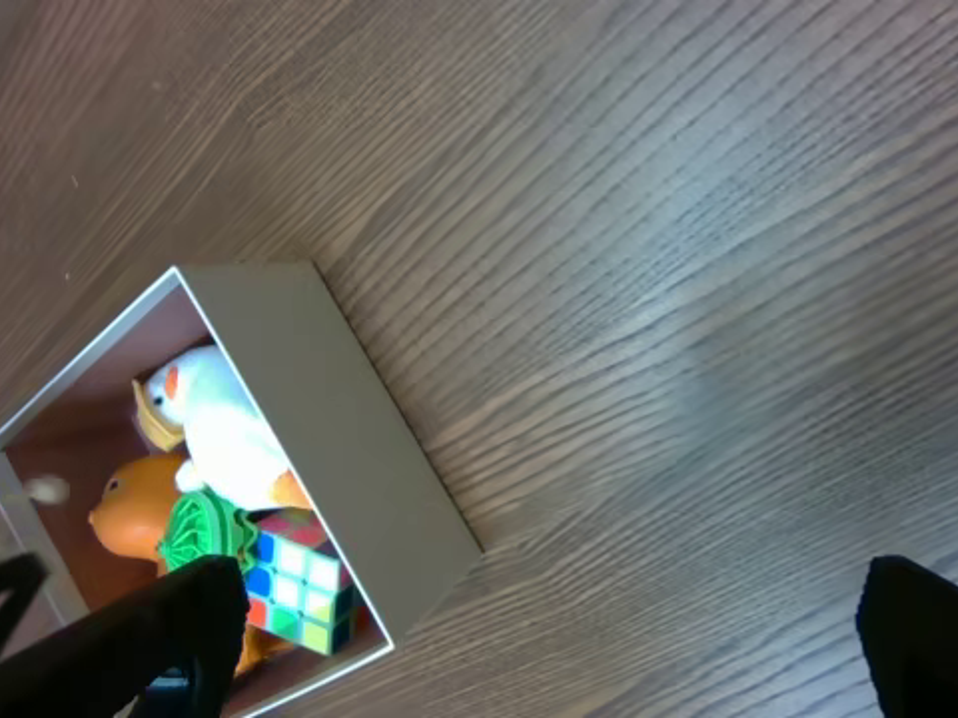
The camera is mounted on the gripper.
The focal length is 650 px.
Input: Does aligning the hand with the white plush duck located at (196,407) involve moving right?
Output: No.
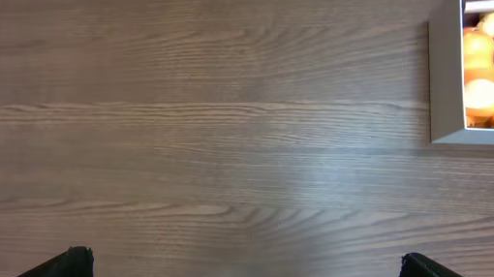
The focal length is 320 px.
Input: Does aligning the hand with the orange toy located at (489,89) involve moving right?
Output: Yes.
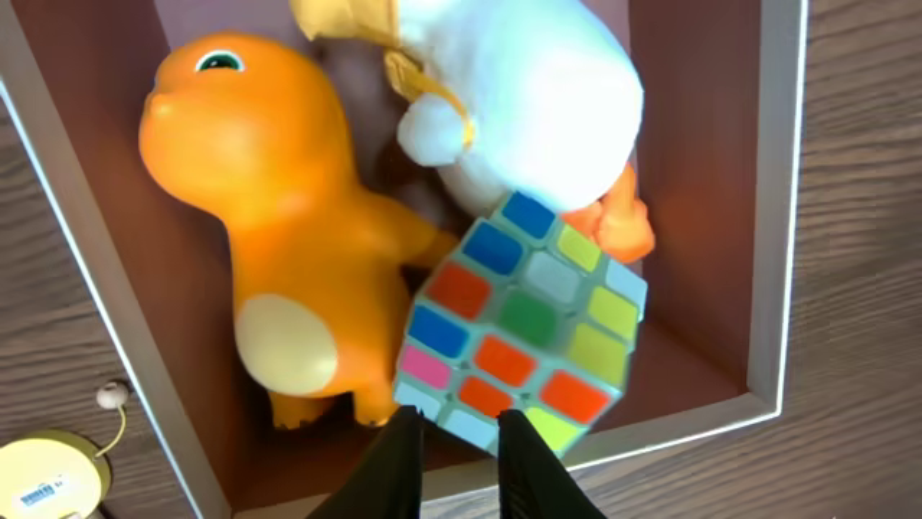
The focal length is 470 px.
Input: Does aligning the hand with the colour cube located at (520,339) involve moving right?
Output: Yes.
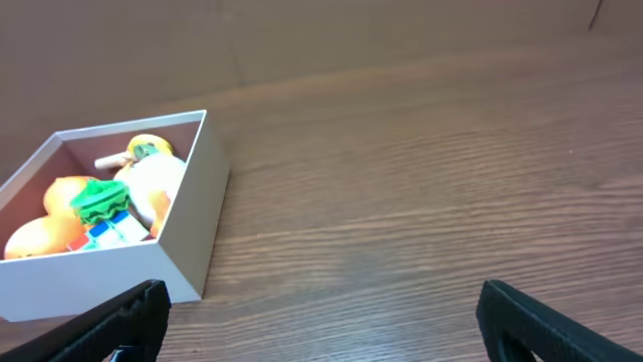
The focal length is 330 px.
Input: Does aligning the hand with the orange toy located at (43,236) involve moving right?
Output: No.
